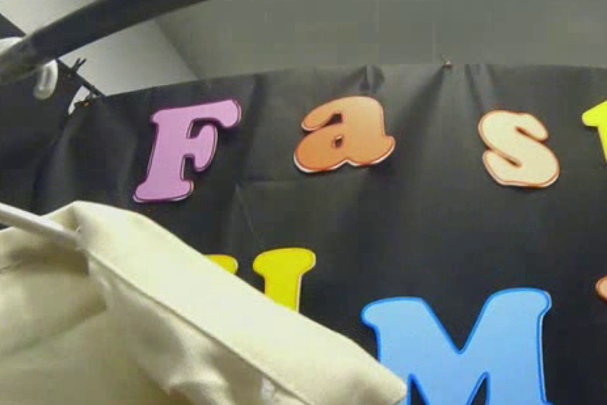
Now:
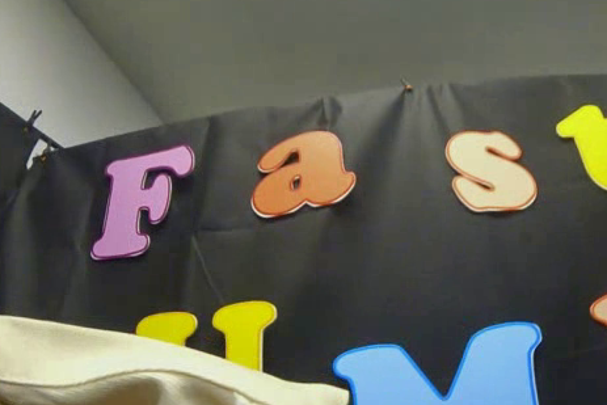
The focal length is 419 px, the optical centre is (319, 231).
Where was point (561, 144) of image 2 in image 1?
[586, 132]
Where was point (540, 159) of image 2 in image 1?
[565, 143]
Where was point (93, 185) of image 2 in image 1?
[138, 131]
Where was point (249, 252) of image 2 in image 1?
[290, 203]
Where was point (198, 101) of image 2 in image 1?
[235, 57]
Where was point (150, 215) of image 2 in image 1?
[194, 163]
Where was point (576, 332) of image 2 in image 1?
[582, 304]
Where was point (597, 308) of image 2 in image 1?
[602, 285]
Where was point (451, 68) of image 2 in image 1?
[489, 48]
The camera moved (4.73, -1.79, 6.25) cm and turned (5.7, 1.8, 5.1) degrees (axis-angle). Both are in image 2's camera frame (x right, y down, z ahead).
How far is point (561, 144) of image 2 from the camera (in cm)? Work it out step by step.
In image 1: (586, 132)
Lens distortion: too large to triangulate
Depth by eye: about 79.5 cm
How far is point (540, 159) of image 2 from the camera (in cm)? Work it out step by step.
In image 1: (565, 143)
Lens distortion: too large to triangulate
Depth by eye: about 79.0 cm
